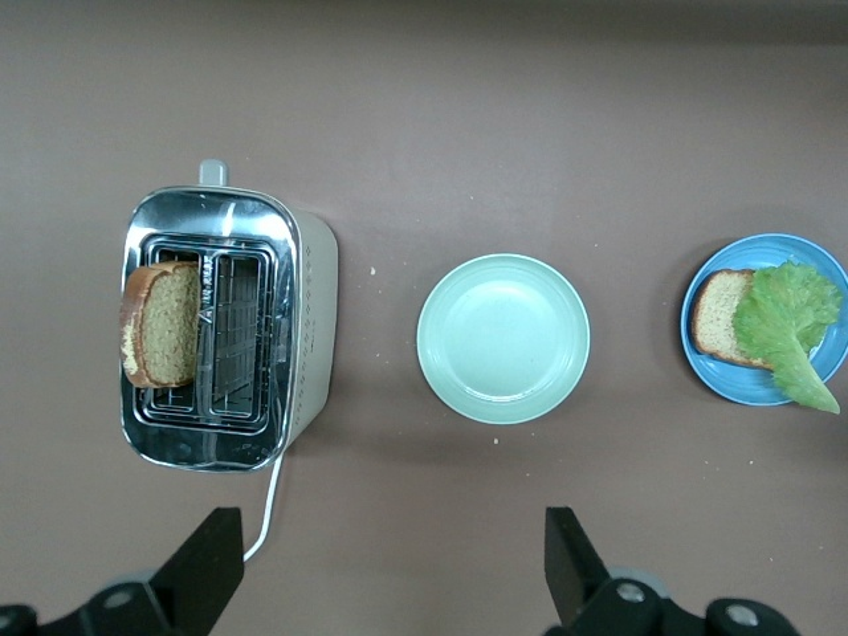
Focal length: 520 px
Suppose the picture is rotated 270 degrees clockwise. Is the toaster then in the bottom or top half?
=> bottom
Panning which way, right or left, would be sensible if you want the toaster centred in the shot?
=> left
